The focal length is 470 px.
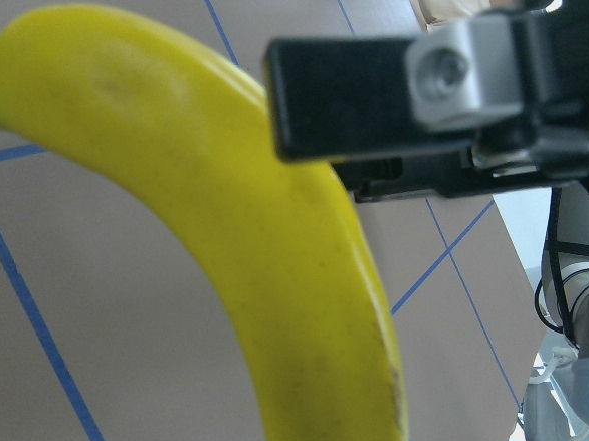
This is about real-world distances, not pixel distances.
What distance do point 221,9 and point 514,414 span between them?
1007 mm

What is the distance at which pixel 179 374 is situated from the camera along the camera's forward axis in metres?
0.487

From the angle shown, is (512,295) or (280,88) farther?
(512,295)

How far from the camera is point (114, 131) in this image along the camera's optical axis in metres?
0.110

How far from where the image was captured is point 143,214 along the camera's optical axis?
51.3cm

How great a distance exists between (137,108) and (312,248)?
0.169ft

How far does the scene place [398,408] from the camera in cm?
11.6

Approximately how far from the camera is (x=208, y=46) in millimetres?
660

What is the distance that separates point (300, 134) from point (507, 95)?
33mm

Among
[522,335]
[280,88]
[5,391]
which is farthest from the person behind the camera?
[522,335]

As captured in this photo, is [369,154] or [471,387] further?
[471,387]

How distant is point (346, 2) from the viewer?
1.008 metres

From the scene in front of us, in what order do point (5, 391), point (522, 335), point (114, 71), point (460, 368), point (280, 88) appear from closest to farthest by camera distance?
point (280, 88), point (114, 71), point (5, 391), point (460, 368), point (522, 335)

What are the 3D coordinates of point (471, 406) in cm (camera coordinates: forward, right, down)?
(89.7, 34.6, 36.3)

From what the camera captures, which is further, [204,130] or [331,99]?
[204,130]

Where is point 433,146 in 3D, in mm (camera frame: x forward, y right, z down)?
(78, 23, -13)

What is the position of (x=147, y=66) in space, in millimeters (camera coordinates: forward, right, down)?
(107, -33, -35)

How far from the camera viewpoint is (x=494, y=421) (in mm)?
943

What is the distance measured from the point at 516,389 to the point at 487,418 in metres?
0.184

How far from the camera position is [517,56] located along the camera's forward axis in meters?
0.073

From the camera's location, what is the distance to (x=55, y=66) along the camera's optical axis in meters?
0.109

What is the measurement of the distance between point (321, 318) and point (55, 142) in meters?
0.079

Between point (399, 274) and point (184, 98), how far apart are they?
78.1cm
